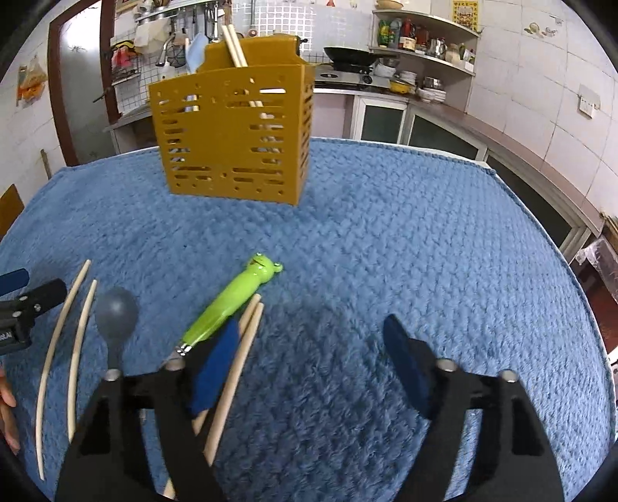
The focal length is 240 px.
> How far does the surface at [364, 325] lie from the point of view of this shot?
14.2cm.
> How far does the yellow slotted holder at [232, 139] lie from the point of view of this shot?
18.4cm.
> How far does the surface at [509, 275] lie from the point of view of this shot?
17.6cm.
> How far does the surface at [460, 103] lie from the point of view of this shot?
116.3cm.
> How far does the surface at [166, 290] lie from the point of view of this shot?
14.9cm.
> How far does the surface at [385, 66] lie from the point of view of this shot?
116.7cm.
